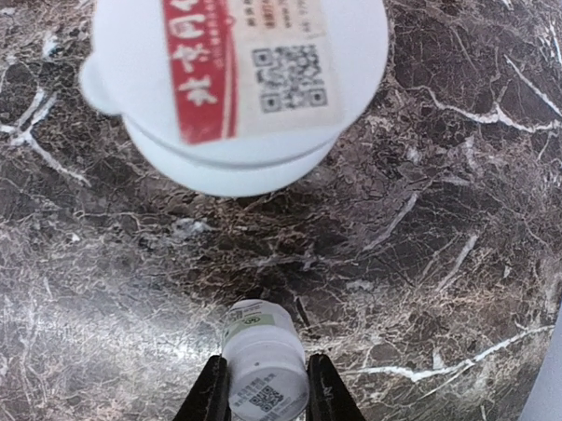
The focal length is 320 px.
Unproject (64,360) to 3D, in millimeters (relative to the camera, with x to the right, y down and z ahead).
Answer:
(-113, 81, 129)

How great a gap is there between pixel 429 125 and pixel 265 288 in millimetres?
121

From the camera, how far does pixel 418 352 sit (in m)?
0.167

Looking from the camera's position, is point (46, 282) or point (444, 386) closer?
point (46, 282)

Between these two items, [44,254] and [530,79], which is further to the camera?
[530,79]

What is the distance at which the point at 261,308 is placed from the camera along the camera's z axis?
0.121m

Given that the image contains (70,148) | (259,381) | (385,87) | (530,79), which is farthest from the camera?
(530,79)

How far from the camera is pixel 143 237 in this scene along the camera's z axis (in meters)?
0.134

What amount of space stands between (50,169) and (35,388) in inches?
5.02

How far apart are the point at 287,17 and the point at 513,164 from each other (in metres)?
0.207

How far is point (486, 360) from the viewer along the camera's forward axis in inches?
7.15

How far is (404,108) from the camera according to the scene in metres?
0.153

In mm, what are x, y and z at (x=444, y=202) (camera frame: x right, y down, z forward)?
(91, -4, 162)

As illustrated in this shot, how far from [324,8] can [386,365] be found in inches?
7.14

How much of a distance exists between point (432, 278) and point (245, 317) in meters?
0.111

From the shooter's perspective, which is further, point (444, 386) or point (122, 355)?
point (444, 386)

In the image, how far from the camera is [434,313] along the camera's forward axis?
0.167m

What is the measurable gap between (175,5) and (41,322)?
0.550ft

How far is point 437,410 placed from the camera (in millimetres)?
177

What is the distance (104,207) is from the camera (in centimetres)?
12.9

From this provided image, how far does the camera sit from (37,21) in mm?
113

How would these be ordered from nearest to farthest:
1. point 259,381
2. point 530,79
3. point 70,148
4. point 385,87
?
point 259,381, point 70,148, point 385,87, point 530,79

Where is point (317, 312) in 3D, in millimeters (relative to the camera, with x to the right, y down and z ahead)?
(18, 50, 152)
